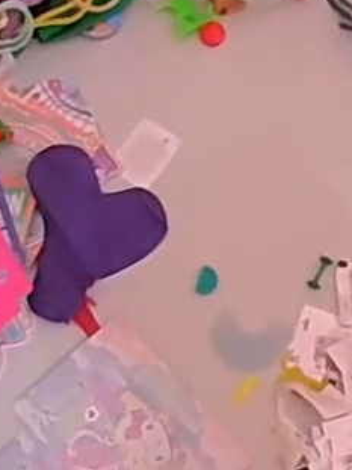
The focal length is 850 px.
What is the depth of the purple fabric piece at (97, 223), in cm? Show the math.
Edge pixels: (67, 144), (67, 323)
Physical size: about 8.1 cm
Size in the image = 323 - 144 = 179 px
Depth = focal length * physical size / size in the image = 850 * 8.1 / 179 = 38.5 cm
